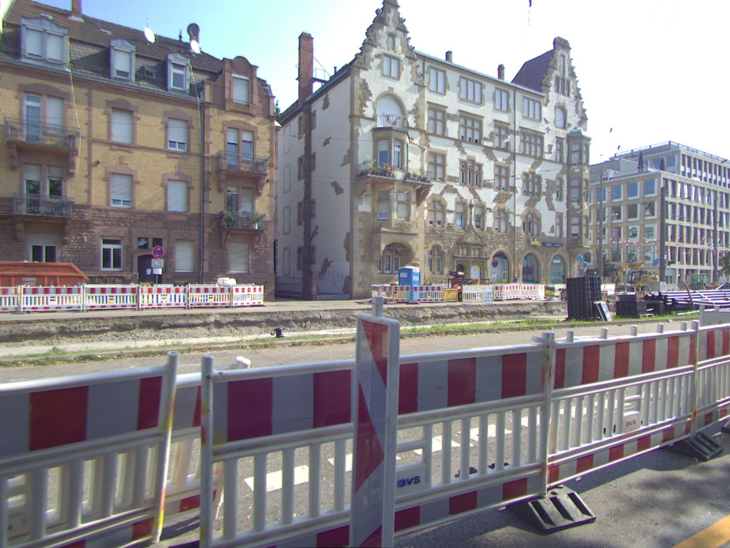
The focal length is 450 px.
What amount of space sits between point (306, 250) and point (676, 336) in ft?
114

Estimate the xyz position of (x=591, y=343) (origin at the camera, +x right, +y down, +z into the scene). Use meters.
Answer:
(1.60, 0.47, 3.26)

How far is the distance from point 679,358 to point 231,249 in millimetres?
26214

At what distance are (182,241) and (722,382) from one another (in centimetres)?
2603

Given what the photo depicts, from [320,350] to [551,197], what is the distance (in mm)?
42940

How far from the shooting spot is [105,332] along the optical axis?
13615 mm

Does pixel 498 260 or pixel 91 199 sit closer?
pixel 91 199

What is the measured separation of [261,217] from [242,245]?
2.13 meters

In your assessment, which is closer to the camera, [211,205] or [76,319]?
[76,319]

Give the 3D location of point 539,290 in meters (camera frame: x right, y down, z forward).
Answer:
(13.58, 1.27, 35.80)

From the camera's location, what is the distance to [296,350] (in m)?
8.03

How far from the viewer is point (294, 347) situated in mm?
8199

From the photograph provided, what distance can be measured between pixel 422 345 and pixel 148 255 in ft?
61.0

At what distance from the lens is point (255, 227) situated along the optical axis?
27.3 metres

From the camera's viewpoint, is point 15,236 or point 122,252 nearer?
point 15,236

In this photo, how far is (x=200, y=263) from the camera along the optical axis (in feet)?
86.9

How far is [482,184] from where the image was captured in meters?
40.0

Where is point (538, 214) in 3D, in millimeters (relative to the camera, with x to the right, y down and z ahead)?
(16654, -5470, 44299)

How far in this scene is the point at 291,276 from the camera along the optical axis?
130 feet

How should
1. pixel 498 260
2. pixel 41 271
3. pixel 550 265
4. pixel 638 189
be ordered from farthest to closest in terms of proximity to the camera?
pixel 638 189 > pixel 550 265 > pixel 498 260 > pixel 41 271

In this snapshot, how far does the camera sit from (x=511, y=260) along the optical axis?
138ft

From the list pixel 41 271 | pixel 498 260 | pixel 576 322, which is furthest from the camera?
pixel 498 260

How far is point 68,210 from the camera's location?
2248 centimetres
